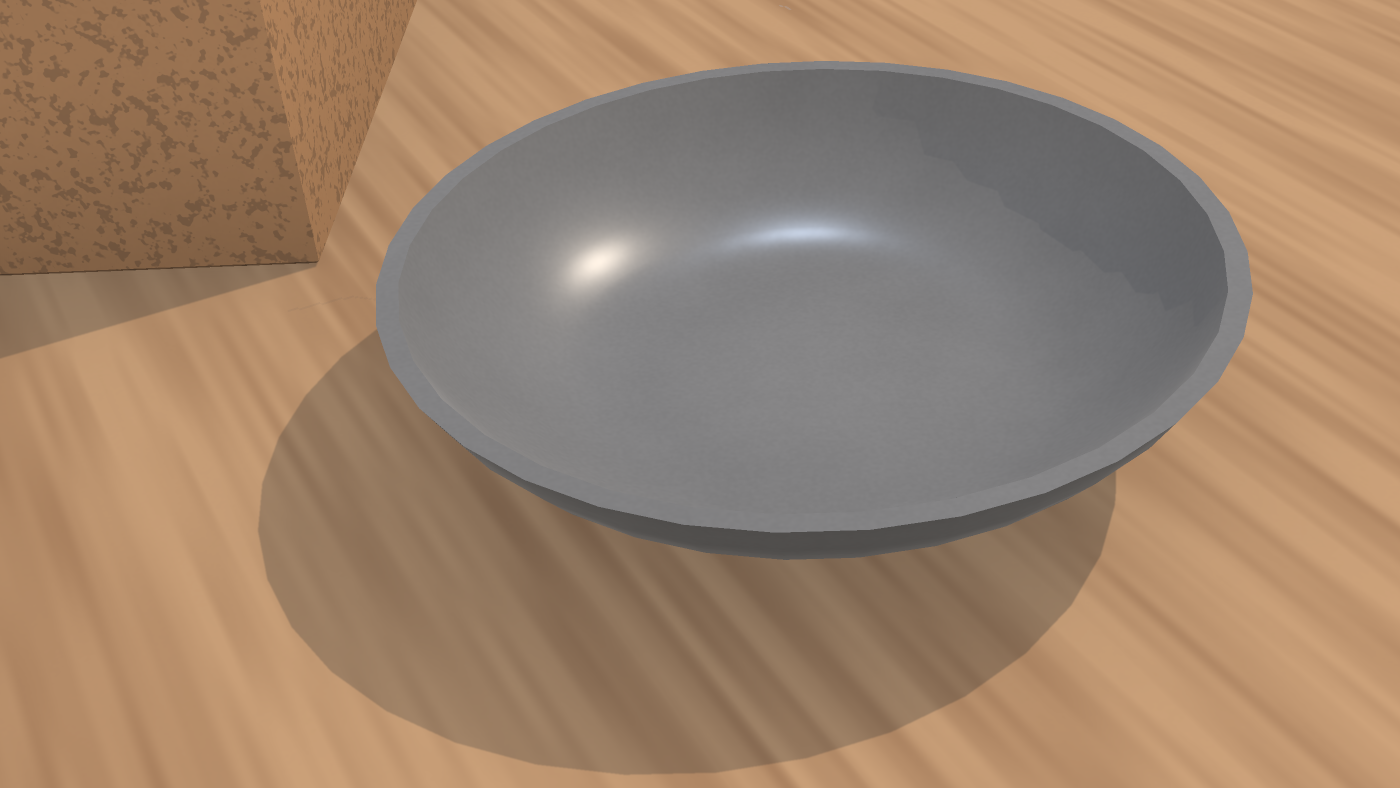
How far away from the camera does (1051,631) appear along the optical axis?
0.649 feet

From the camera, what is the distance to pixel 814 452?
22.1cm

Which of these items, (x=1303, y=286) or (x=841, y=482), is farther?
(x=1303, y=286)

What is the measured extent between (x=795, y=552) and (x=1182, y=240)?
0.081 meters

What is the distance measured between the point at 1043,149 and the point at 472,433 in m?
0.107

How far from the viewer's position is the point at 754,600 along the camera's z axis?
8.07 inches

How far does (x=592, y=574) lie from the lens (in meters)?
0.211

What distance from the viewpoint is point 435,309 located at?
0.747 ft

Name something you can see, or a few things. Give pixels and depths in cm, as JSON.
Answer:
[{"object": "bowl", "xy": [813, 305], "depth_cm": 25.0}]

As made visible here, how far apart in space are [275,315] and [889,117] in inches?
4.06

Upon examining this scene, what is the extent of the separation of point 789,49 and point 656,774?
18.7 centimetres

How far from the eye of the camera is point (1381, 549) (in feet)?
0.676

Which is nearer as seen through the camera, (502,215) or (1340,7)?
(502,215)

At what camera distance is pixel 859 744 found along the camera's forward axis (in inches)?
7.30

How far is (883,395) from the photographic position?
23.1 centimetres

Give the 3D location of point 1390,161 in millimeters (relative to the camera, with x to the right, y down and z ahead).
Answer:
(118, -40, 283)

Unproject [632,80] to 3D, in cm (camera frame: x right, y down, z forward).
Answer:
(-1.3, -6.2, 32.5)
